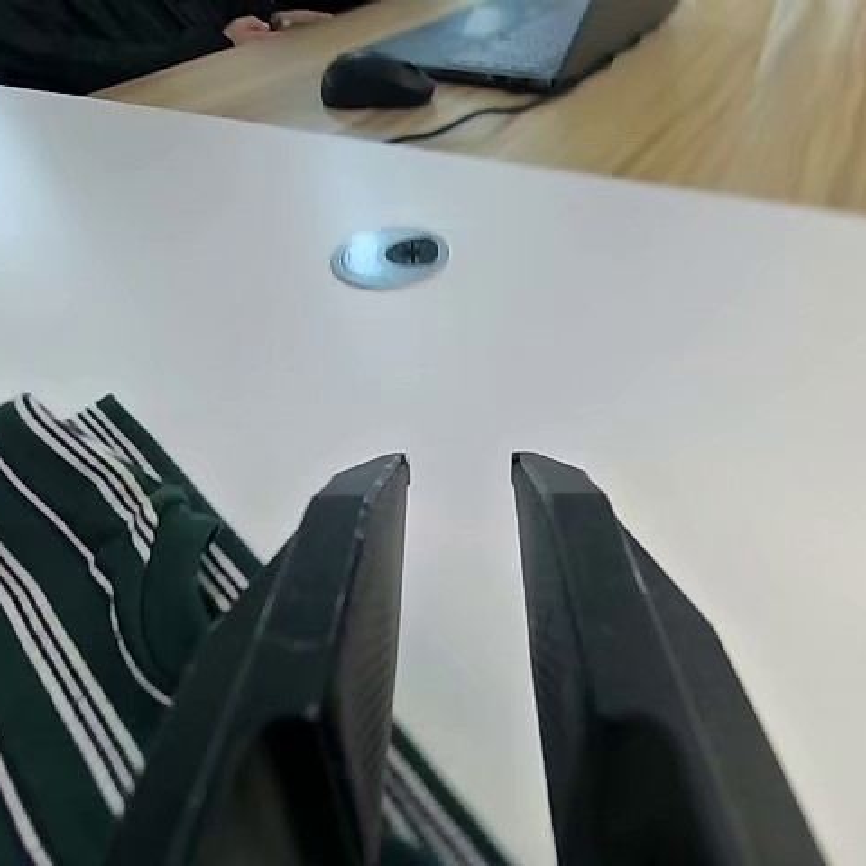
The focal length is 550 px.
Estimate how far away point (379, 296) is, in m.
0.25
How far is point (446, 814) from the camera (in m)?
0.11
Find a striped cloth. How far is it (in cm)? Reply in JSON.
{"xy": [47, 567], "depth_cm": 16.2}
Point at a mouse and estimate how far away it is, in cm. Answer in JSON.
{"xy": [363, 80], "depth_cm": 44.5}
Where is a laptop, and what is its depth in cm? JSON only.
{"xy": [569, 49], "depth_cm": 45.3}
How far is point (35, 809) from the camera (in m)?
0.12
